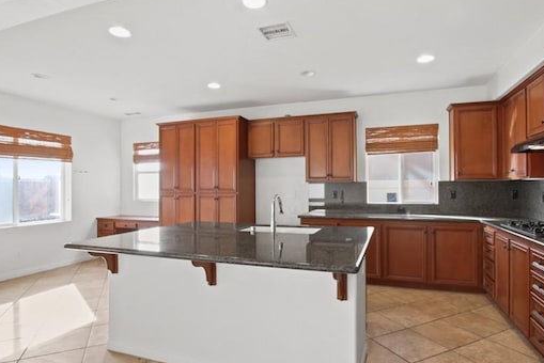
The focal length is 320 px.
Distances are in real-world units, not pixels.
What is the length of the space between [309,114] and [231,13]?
99.9 inches

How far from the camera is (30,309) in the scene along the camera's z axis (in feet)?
11.7

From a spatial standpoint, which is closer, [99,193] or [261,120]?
[261,120]

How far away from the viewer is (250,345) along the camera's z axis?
2142 millimetres

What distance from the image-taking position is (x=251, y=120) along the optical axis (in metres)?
5.10

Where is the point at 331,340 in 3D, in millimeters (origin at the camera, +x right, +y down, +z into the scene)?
(369, 969, 1927)

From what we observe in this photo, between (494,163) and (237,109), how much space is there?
149 inches

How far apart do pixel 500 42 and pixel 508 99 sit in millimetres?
930

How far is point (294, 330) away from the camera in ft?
6.64

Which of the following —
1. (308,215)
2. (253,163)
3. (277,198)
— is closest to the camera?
(277,198)

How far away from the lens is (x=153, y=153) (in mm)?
6060

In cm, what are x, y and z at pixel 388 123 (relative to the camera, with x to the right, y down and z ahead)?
(170, -85, 453)

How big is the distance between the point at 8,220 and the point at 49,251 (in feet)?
2.49

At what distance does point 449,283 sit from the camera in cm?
376

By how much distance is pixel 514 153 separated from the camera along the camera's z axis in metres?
3.26

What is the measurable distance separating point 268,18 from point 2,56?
2809 millimetres

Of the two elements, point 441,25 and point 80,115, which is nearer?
point 441,25

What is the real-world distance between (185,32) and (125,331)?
2.49 m

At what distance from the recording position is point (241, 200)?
15.6 ft

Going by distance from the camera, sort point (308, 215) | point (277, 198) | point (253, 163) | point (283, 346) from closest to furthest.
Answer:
point (283, 346) → point (277, 198) → point (308, 215) → point (253, 163)

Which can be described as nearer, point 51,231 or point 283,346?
point 283,346

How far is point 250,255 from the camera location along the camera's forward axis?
1880 mm

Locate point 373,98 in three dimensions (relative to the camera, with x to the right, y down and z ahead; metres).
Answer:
(1.50, -1.22, 4.61)
